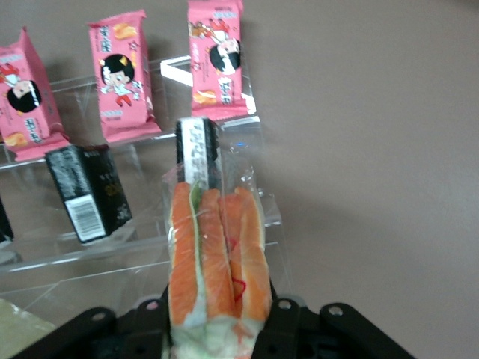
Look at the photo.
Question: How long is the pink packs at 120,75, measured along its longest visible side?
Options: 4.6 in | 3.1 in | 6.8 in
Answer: 4.6 in

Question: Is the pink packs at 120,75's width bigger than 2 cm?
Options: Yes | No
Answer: Yes

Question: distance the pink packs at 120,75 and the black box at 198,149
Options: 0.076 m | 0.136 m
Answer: 0.136 m

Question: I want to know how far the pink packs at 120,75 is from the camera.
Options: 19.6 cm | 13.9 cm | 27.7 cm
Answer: 27.7 cm

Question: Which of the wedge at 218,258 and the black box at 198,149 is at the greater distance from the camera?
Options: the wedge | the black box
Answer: the black box

